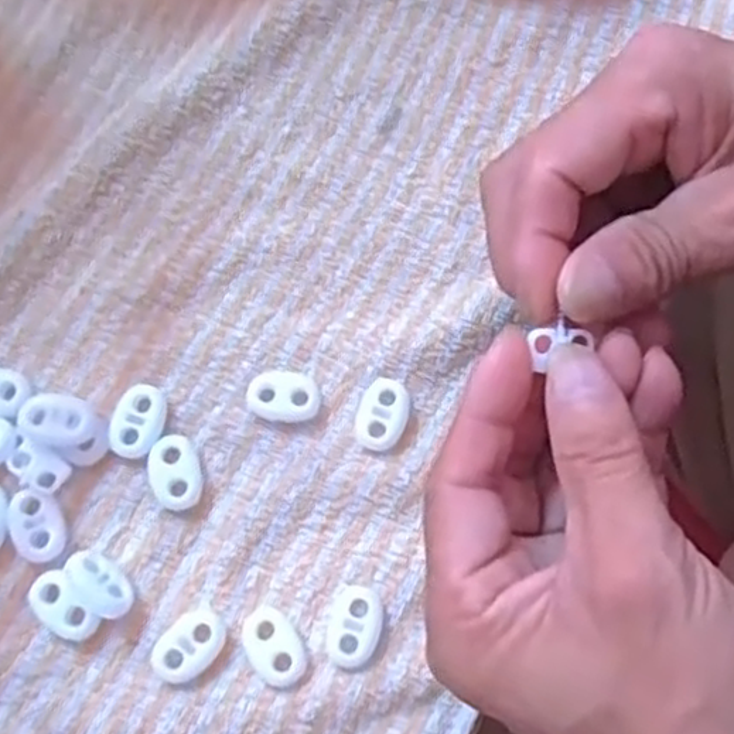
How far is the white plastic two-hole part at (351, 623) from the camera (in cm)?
28.4
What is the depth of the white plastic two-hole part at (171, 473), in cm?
29.5
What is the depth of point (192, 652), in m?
0.279
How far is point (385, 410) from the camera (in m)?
0.300
